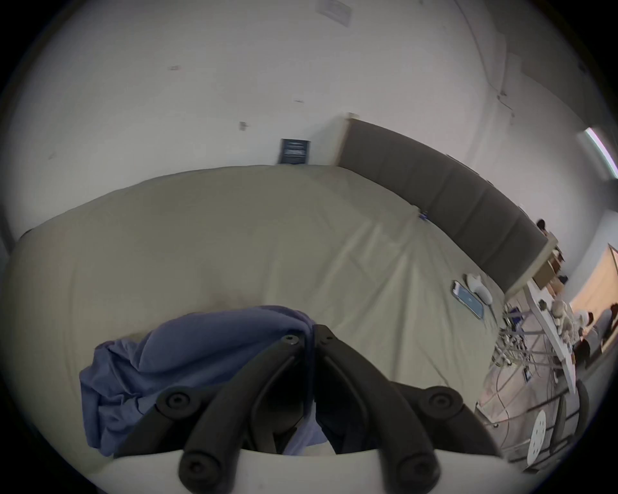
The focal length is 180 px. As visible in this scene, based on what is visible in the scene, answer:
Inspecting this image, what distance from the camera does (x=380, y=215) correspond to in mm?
627

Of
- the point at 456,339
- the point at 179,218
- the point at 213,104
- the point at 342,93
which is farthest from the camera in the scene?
the point at 342,93

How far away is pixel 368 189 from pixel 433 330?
649 millimetres

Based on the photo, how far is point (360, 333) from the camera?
291 mm

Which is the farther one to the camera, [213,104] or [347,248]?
[213,104]

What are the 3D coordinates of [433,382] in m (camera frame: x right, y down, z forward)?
(0.231, 0.251, 0.227)

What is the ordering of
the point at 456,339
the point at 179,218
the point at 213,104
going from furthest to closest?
the point at 213,104, the point at 179,218, the point at 456,339

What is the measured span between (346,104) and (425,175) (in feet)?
2.01

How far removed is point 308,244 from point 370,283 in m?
0.17

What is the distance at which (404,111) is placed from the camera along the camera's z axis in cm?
84.5

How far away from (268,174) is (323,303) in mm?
641

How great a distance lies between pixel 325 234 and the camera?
1.585 ft

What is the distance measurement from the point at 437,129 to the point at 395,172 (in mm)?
710

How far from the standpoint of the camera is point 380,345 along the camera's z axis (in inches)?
10.95

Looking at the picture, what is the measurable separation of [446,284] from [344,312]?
36.1cm

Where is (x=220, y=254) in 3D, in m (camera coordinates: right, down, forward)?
(-0.186, 0.014, 0.353)

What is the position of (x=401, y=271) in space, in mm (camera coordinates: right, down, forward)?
(241, 61, 436)

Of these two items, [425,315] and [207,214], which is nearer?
[425,315]

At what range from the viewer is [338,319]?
304 mm

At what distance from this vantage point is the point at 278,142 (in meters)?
0.84

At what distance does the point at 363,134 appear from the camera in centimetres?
74.1

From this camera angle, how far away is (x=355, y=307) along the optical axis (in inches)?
13.00
